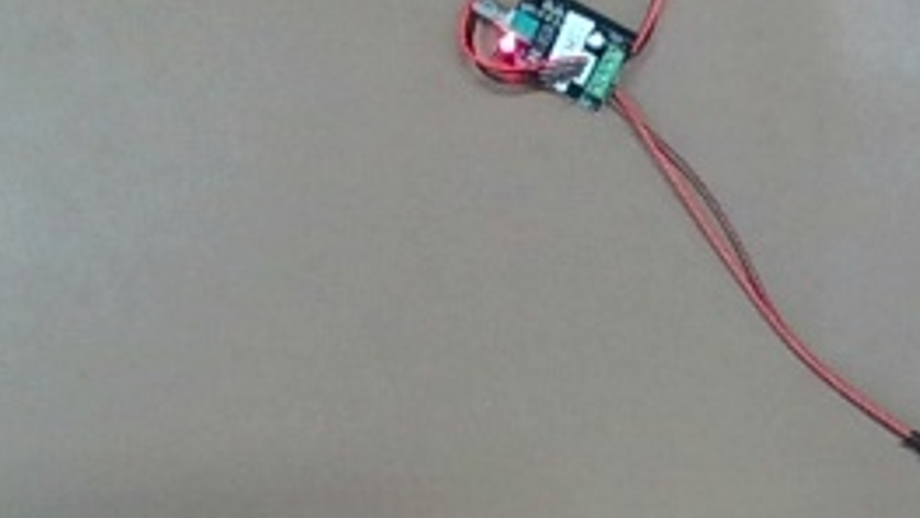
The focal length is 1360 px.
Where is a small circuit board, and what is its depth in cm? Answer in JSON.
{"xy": [561, 29], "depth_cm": 54.6}
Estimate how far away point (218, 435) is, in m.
0.59
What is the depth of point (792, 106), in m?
0.56
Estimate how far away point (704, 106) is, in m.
0.56
